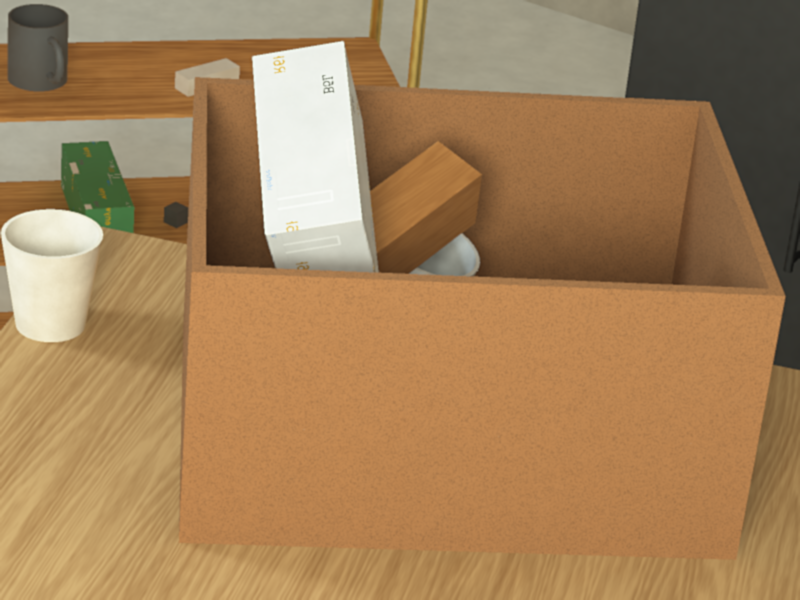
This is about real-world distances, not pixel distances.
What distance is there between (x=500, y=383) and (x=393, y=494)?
0.379 ft

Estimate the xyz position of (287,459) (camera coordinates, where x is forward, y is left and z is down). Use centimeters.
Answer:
(172.9, 7.8, 11.0)

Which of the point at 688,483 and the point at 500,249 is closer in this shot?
the point at 688,483

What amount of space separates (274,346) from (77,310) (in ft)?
1.094

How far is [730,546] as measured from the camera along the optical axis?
1791mm

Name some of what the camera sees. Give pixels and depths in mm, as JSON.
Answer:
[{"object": "box", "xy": [313, 161], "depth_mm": 1732}]

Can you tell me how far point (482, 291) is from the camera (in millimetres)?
1671

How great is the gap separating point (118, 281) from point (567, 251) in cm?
37.4

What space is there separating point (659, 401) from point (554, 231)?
29.4cm

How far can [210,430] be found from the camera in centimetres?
171.3

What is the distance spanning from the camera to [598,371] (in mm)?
1709

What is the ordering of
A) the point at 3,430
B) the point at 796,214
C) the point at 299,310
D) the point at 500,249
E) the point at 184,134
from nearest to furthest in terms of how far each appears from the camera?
the point at 299,310, the point at 3,430, the point at 500,249, the point at 796,214, the point at 184,134

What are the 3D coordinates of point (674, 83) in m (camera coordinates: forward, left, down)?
(2.913, -0.320, -0.253)

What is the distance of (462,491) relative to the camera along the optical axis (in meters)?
1.752

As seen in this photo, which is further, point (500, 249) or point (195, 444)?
point (500, 249)

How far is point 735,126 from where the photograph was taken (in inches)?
113.85

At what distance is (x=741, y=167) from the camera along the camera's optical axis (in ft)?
9.545

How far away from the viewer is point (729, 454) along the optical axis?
175.1 centimetres
